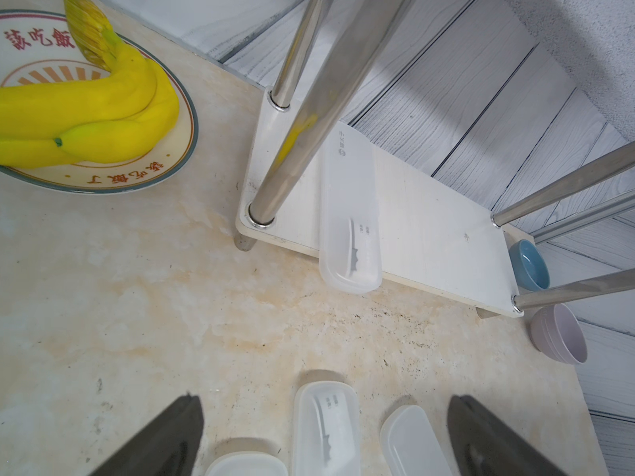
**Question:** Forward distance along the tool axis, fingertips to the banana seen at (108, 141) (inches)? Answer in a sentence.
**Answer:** The approach depth from the fingertips to the banana seen at (108, 141) is about 7.0in.

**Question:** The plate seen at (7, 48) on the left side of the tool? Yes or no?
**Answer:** Yes

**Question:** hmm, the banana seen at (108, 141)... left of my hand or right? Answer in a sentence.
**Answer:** To grasp the banana seen at (108, 141), the jaws have to slide left.

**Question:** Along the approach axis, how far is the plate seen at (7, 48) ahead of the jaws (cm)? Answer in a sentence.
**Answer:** To be level with the plate seen at (7, 48), the gripper must still advance 24.2cm.

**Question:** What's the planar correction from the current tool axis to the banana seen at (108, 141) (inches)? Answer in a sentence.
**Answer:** The in-plane displacement from the gripper axis to the banana seen at (108, 141) amounts to 7.0in left and 2.6in up.

